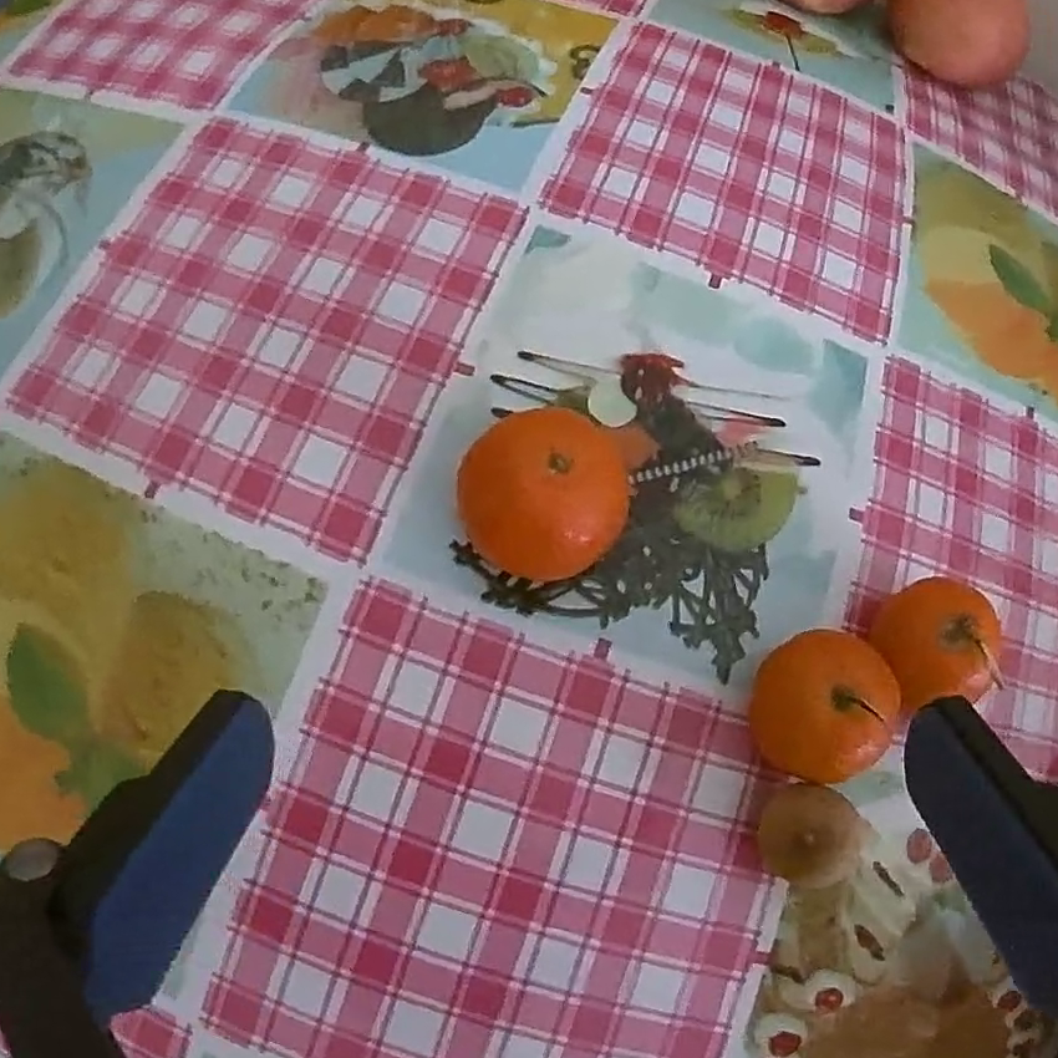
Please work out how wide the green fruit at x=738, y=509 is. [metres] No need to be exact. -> 0.03 metres
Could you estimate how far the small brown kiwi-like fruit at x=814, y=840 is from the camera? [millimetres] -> 155 millimetres
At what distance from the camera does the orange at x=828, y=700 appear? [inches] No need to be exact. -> 6 inches
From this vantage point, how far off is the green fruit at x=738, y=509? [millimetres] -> 206 millimetres
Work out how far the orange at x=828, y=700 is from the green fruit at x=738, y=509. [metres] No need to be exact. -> 0.06 metres
